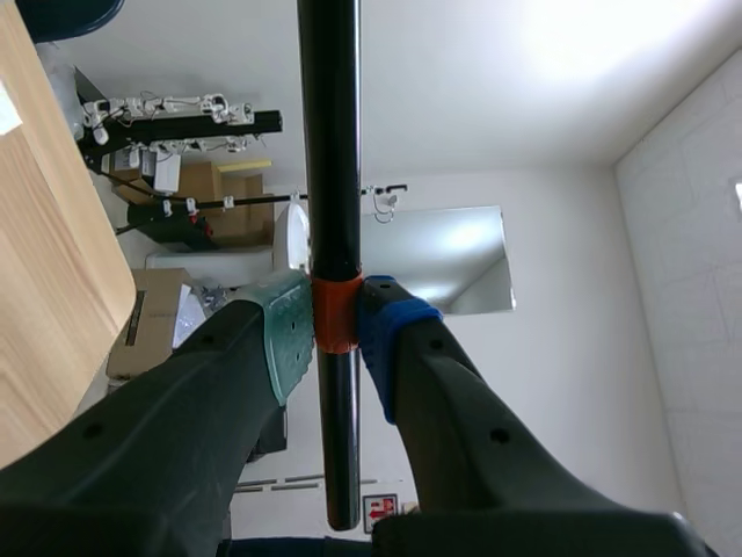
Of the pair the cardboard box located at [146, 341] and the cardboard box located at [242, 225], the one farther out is the cardboard box located at [242, 225].
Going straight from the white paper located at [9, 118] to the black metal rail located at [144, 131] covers 63 inches.
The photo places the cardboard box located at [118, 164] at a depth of 72 inches.
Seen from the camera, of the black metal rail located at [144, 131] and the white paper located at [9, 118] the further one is the black metal rail.
